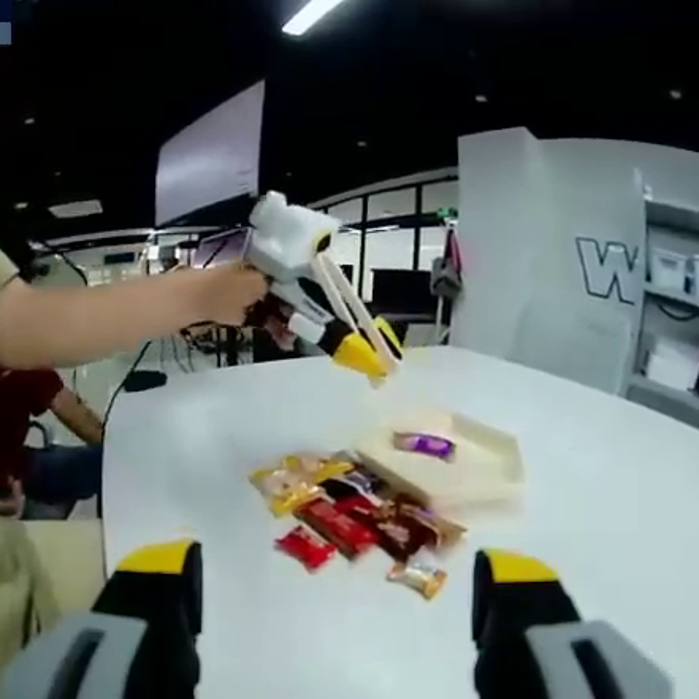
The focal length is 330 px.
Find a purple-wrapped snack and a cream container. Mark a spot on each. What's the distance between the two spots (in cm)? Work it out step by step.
Purple-wrapped snack: at (423, 447), depth ≈ 41.1 cm
Cream container: at (450, 468), depth ≈ 38.1 cm
Offset in the image plane ≈ 3.5 cm
Depth offset = 41.1 − 38.1 = 3.0 cm
Straight-line distance = √(offset in the image plane² + depth offset²) = √(3.5² + 3.0²) = 4.6 cm
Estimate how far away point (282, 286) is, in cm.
29.9
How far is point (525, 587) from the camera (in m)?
0.07
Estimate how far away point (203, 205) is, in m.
0.76
